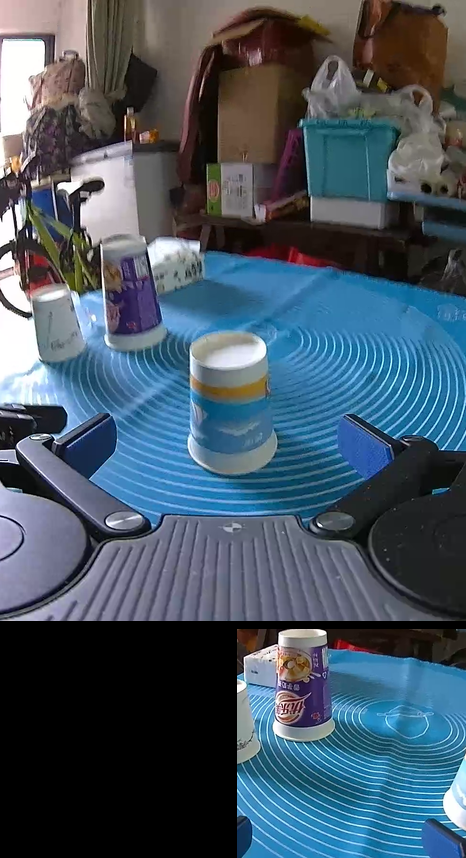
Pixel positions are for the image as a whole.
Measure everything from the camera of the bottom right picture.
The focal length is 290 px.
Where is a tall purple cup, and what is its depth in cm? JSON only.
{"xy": [302, 684], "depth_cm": 31.4}
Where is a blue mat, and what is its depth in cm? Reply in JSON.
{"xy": [377, 770], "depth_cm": 30.3}
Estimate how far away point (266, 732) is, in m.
0.362
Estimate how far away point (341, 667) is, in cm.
58.8
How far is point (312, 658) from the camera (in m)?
0.303
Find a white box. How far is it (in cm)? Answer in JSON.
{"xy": [259, 666], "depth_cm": 47.4}
